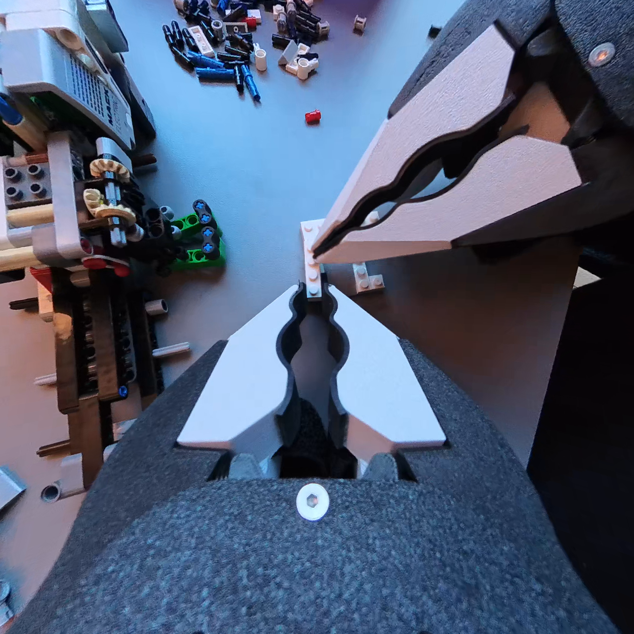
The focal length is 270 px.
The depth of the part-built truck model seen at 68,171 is 10.4cm.
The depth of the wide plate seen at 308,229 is 15.5cm.
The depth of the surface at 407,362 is 8.7cm.
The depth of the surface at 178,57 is 17.6cm.
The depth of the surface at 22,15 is 9.7cm.
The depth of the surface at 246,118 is 17.4cm.
